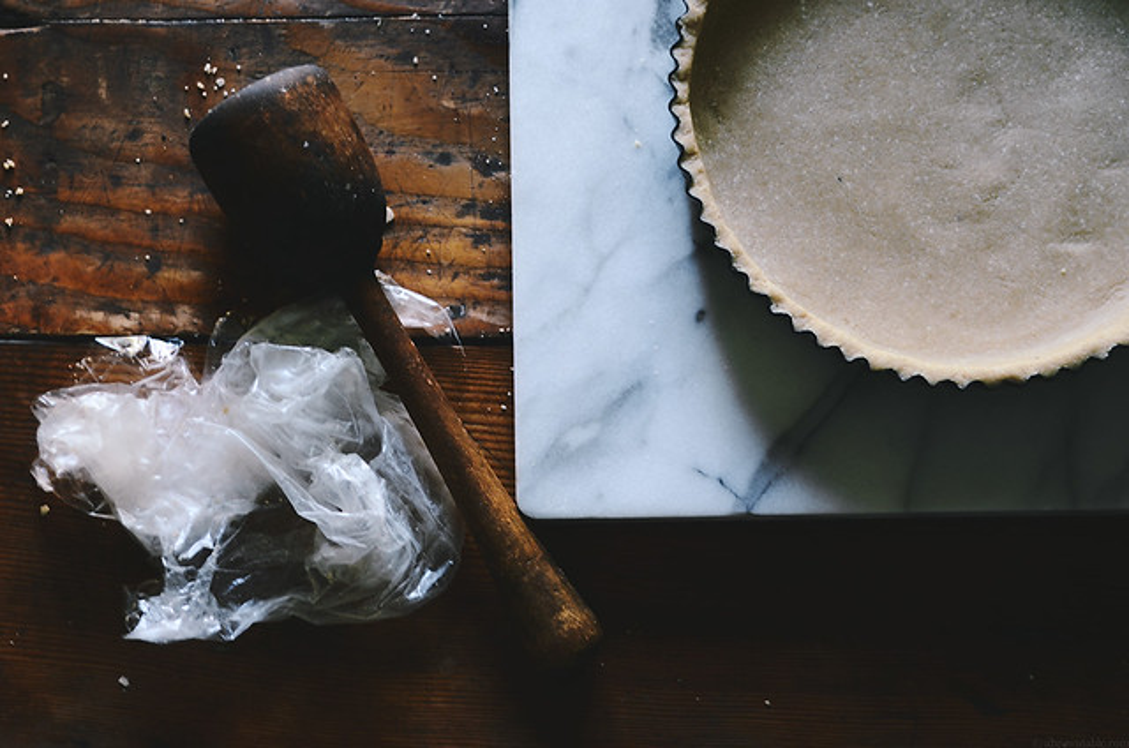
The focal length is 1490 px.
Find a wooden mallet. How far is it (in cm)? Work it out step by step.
Position in the image: (337, 246)
Endpoints: (242, 92), (575, 658)
Apparent size = sqrt((575 - 242)^2 + (658 - 92)^2) = 657 px
Actual size: about 26.3 cm
Depth = focal length * actual size / apparent size = 1490 * 26.3 / 657 = 59.6 cm
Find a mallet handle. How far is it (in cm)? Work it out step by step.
Position in the image: (478, 494)
Endpoints: (358, 283), (577, 657)
Apparent size = sqrt((577 - 358)^2 + (657 - 283)^2) = 433 px
Actual size: about 17.4 cm
Depth = focal length * actual size / apparent size = 1490 * 17.4 / 433 = 59.9 cm
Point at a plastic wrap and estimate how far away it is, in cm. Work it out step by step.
Position in the image: (254, 478)
Endpoints: (36, 411), (459, 538)
Apparent size = sqrt((459 - 36)^2 + (538 - 411)^2) = 442 px
Actual size: about 18.6 cm
Depth = focal length * actual size / apparent size = 1490 * 18.6 / 442 = 62.7 cm
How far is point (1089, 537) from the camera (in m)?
0.625
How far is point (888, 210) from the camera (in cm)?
60.3
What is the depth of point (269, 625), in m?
0.633
